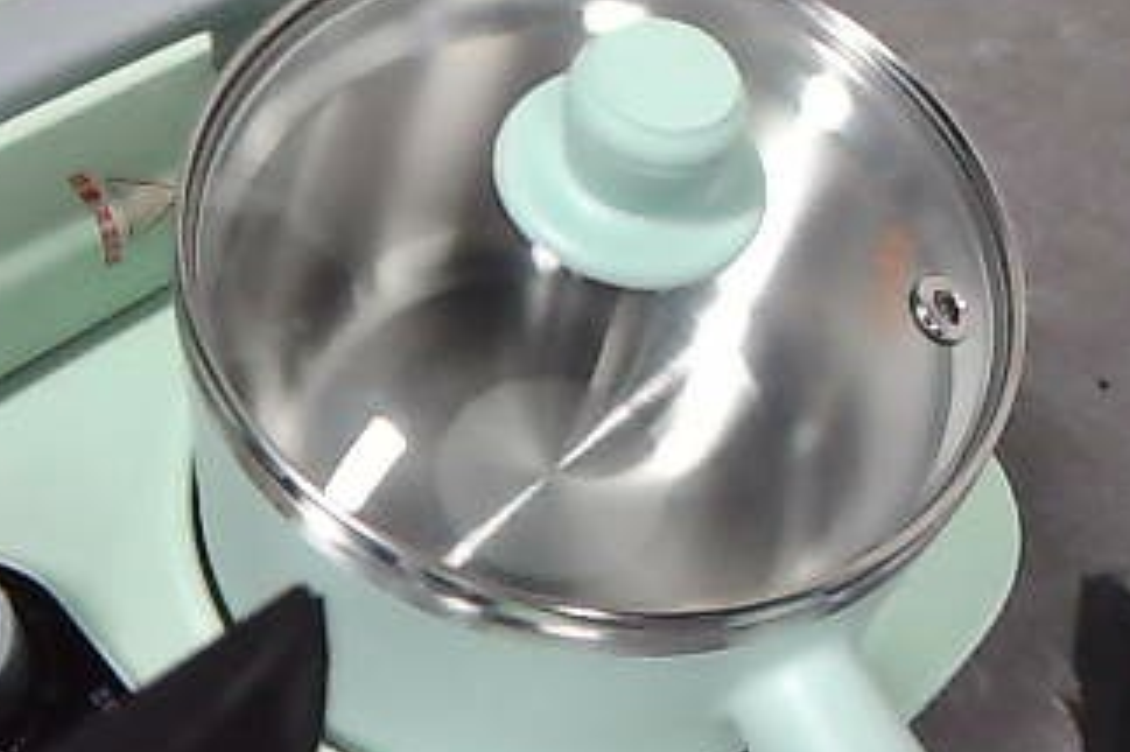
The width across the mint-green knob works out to 4 centimetres.
